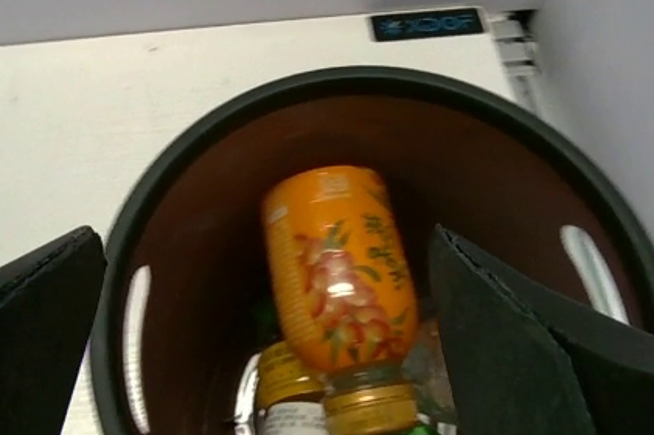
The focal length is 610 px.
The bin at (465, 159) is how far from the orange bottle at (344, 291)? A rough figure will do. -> About 8 centimetres, straight-line.
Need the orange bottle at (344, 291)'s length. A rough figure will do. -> That's around 11 centimetres.
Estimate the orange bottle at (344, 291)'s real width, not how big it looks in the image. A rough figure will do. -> Close to 6 centimetres.
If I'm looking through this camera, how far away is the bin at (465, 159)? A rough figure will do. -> I'd say 27 centimetres.
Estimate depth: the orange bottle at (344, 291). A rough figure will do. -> 25 centimetres from the camera.
